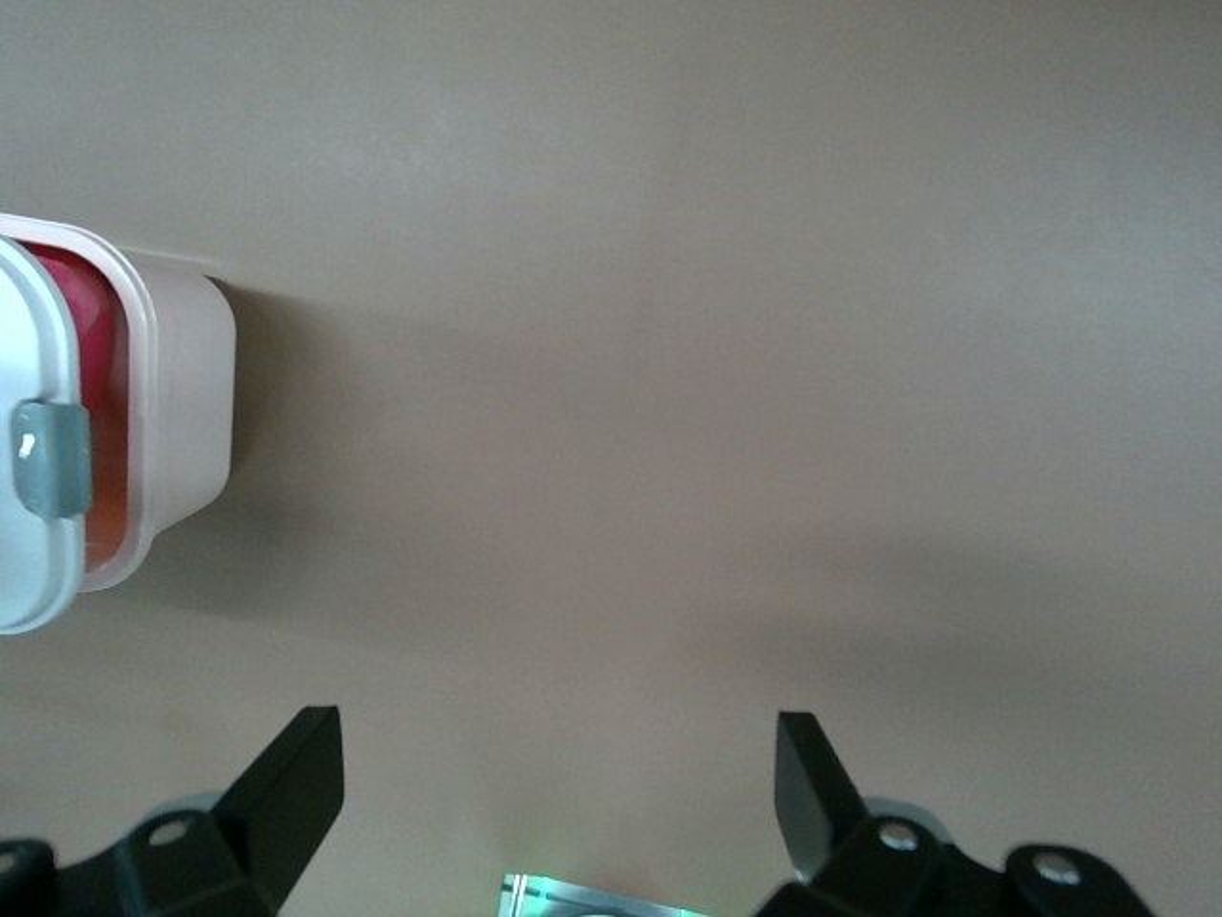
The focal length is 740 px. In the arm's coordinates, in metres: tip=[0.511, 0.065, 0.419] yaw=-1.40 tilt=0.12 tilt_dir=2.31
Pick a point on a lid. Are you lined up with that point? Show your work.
Lid: at (44, 421)
Going straight down, the gripper lands at: (649, 441)
Offset right in the image ≈ -0.320 m
Offset up in the image ≈ 0.043 m
Image right, in the arm's axes = (cos(yaw), sin(yaw)) = (cos(-1.40), sin(-1.40)) = (0.170, -0.985)
Image up, in the arm's axes = (-sin(yaw), cos(yaw)) = (0.985, 0.170)
Move = offset right × image right + offset up × image up = -0.320 × (0.170, -0.985) + 0.043 × (0.985, 0.170) = (-0.012, 0.323) m
Goal = tip + move = (0.511, 0.065) + (-0.012, 0.323) = (0.499, 0.388) m
Distance to move = √((-0.012)² + 0.323²) = 0.323 m
Lined up (within 0.02 m)? 0.323 ≥ 0.02, so no
